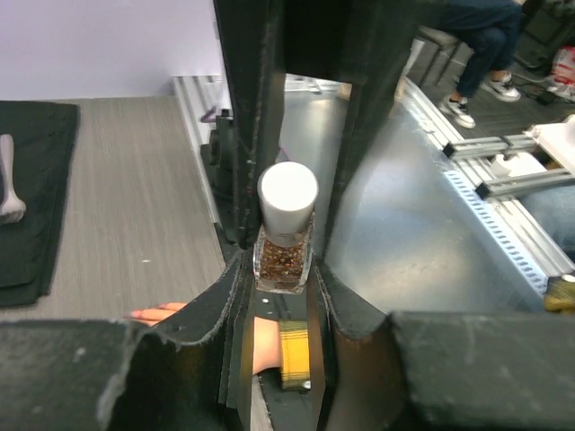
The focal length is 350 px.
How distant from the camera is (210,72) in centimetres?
73.5

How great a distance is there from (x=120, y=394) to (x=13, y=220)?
52.7 cm

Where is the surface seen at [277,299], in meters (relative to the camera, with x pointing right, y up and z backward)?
(-0.015, -0.107, -0.462)

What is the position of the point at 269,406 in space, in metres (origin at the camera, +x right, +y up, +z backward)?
(-0.021, -0.207, -0.383)

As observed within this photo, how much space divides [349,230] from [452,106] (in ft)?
7.935

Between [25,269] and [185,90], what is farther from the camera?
[185,90]

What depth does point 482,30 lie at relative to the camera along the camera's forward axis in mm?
2167

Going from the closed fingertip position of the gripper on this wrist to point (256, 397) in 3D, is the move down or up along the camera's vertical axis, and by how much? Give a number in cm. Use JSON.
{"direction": "down", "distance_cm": 18.1}

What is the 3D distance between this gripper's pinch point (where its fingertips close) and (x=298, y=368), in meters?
0.261

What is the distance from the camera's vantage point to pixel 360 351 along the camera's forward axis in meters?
0.047

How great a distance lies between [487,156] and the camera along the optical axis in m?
0.776

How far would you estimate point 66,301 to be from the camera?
40.3 cm

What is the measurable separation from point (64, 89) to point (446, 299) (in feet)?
2.446

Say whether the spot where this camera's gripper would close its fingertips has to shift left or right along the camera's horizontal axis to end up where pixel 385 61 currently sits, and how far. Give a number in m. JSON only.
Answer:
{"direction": "right", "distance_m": 0.028}

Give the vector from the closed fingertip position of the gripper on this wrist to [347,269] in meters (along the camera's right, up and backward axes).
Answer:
(0.089, -0.058, -0.364)

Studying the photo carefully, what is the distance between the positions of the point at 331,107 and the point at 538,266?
0.495m

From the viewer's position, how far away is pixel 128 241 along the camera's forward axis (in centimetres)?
46.6

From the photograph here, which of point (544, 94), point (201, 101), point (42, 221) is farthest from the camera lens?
point (544, 94)

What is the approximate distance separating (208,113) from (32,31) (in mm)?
295

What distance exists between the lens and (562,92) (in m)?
3.163

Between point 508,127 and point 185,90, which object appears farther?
point 508,127

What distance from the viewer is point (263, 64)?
0.303 ft

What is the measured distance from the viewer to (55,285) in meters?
0.410

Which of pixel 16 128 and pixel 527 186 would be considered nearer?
pixel 16 128

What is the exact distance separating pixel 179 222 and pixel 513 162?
0.721 m

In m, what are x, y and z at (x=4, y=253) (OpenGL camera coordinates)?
(-0.336, -0.043, -0.412)

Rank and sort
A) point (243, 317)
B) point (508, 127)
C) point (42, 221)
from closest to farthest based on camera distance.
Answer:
point (243, 317), point (42, 221), point (508, 127)
